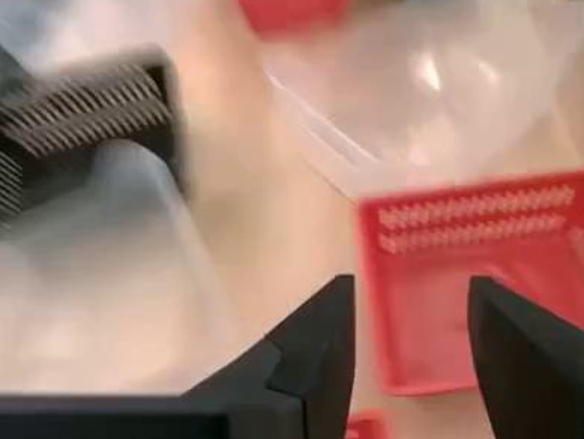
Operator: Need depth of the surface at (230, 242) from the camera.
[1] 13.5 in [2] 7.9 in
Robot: 1
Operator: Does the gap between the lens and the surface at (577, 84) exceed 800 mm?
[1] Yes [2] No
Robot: 2
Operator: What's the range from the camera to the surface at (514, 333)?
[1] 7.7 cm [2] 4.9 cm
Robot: 1
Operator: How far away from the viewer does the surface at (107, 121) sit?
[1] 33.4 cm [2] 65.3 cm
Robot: 1
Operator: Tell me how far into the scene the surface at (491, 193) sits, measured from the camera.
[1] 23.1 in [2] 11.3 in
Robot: 2
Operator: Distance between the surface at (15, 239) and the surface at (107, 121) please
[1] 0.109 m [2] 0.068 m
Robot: 1
